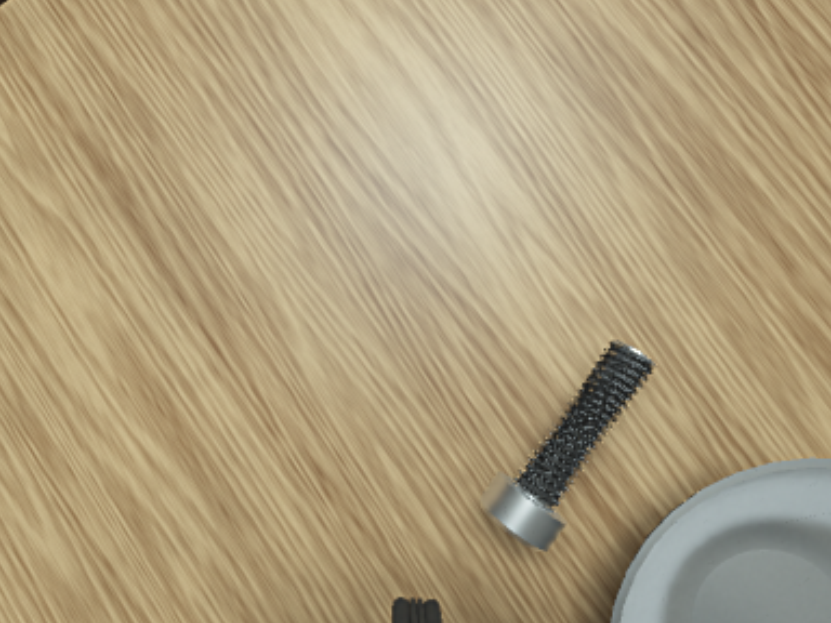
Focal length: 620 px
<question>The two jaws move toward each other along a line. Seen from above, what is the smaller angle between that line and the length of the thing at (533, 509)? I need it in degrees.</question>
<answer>Roughly 57 degrees.</answer>
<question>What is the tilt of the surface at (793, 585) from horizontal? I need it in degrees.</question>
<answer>Roughly 0 degrees.</answer>
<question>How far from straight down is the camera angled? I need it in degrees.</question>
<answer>Roughly 4 degrees.</answer>
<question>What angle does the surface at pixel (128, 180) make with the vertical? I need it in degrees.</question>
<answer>Roughly 90 degrees.</answer>
